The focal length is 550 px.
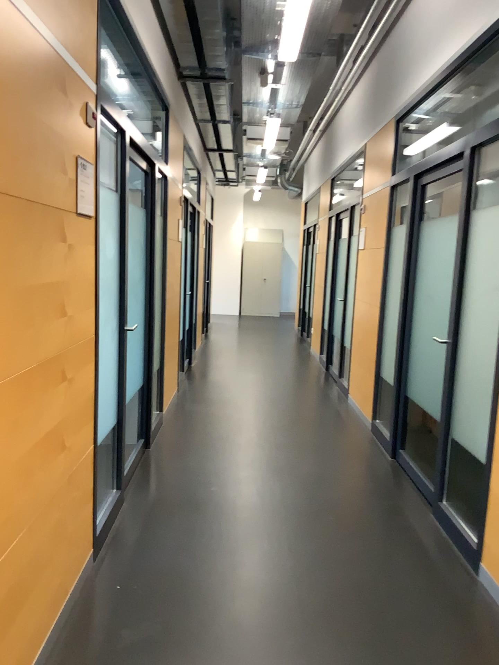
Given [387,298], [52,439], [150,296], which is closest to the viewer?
[52,439]

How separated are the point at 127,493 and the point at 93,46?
237 cm

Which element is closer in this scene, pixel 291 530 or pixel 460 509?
pixel 291 530

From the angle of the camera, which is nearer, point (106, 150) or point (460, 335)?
point (106, 150)

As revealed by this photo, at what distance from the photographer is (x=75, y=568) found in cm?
227

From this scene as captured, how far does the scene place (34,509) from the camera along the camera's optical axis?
177 centimetres

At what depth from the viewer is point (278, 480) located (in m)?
3.58

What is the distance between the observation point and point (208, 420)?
4746 mm

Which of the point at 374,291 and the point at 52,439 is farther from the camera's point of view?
the point at 374,291

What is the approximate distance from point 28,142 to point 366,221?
3.81 meters

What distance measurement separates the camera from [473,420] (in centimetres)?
281

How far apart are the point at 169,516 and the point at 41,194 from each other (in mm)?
1956

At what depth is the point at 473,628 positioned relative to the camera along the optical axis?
2219 millimetres

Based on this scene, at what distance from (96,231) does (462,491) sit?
103 inches

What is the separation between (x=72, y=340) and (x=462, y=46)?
2.60 meters

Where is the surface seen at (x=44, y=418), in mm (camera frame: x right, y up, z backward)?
(-688, -293, -1840)

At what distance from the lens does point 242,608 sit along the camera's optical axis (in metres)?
2.26

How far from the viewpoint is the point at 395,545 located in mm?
2816

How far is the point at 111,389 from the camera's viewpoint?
114 inches

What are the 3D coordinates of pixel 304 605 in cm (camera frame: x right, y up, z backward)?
(22, -114, -230)

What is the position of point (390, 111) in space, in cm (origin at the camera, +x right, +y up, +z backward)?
(113, 178, -449)

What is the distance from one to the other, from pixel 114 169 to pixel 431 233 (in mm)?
2227

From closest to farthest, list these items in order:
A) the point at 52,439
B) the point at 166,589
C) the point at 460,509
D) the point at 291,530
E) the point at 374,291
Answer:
the point at 52,439 < the point at 166,589 < the point at 291,530 < the point at 460,509 < the point at 374,291
